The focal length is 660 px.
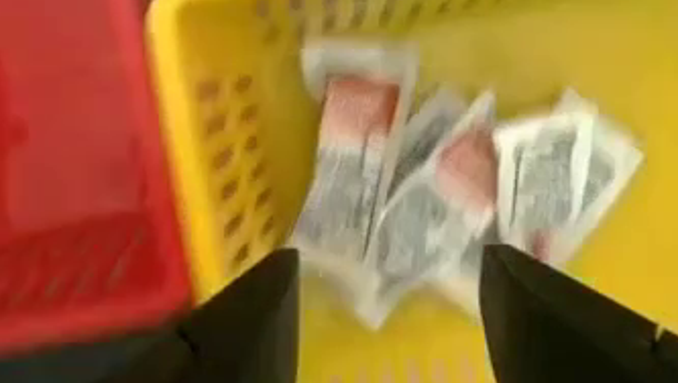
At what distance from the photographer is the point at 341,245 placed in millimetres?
168

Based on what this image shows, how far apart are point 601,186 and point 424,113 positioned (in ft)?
0.166

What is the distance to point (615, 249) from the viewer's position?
182 mm

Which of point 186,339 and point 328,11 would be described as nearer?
point 186,339

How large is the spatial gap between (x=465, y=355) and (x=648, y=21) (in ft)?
0.332

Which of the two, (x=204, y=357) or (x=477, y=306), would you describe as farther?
(x=477, y=306)

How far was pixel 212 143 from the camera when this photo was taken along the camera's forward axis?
0.131m

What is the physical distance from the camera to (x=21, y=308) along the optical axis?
130 millimetres

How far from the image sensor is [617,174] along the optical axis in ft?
0.573

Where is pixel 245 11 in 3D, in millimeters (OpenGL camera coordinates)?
(-19, 36, -130)

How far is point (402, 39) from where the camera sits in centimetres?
17.0

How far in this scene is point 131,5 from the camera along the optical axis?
11.6cm

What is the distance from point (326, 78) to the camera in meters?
0.168

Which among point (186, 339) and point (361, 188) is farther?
point (361, 188)

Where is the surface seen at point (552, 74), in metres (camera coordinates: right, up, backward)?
(0.057, 0.031, -0.174)

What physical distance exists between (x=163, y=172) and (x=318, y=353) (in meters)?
0.080

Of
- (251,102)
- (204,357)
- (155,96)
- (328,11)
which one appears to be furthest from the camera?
(251,102)

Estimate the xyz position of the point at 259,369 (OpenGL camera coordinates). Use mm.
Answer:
(-9, -19, -72)

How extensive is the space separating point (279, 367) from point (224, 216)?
2.08 inches

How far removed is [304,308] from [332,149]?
4.5cm

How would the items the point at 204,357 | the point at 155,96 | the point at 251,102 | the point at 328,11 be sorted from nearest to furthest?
1. the point at 204,357
2. the point at 155,96
3. the point at 328,11
4. the point at 251,102

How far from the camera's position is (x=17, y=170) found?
0.563 ft

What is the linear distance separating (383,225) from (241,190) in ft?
0.133
